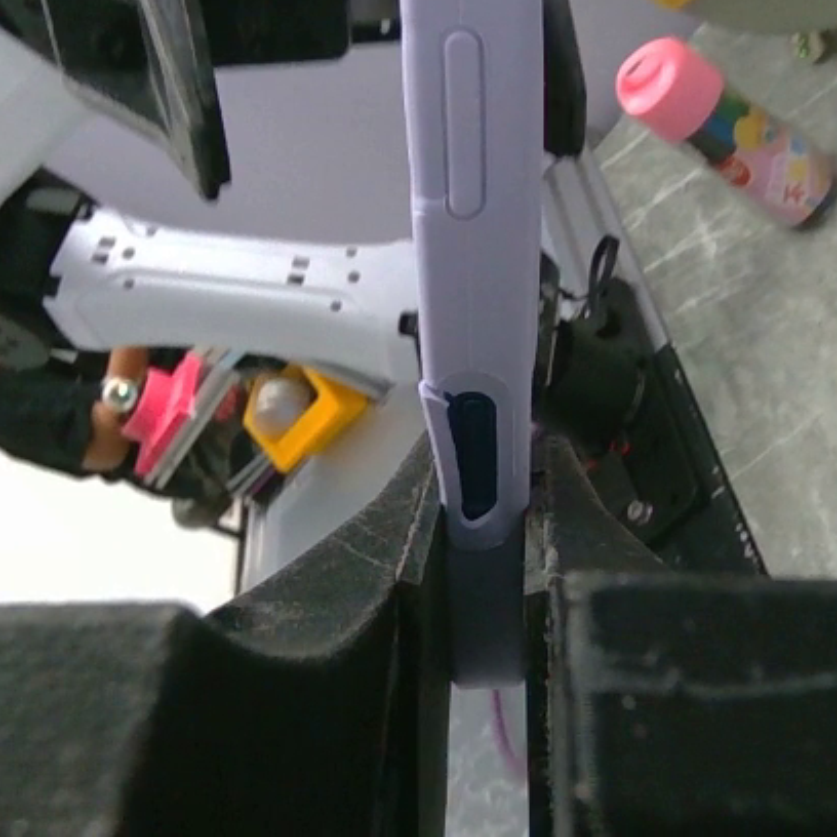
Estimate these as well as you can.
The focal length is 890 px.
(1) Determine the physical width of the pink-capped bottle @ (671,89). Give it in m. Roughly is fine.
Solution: 0.03 meters
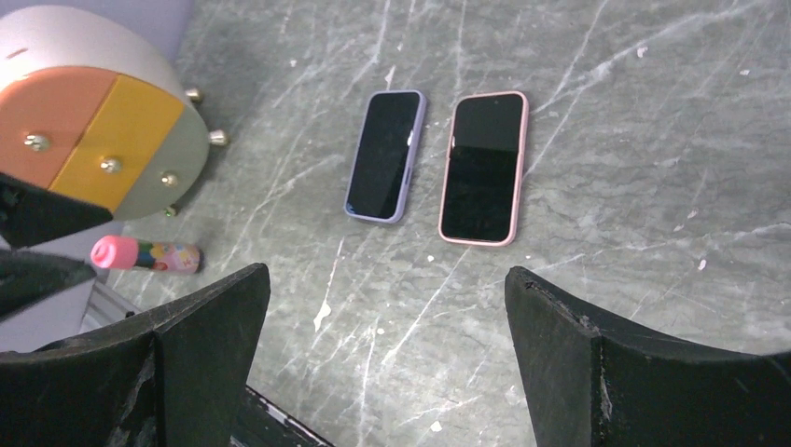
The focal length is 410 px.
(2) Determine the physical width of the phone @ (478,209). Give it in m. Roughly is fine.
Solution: 0.08 meters
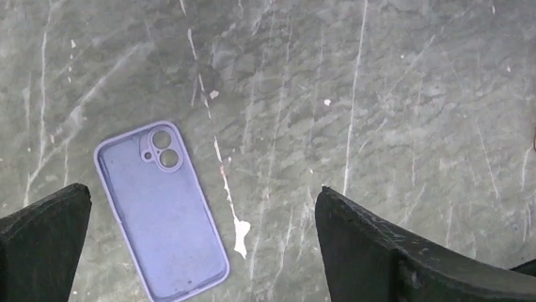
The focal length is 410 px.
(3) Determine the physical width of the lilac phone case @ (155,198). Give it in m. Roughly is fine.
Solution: 0.08 meters
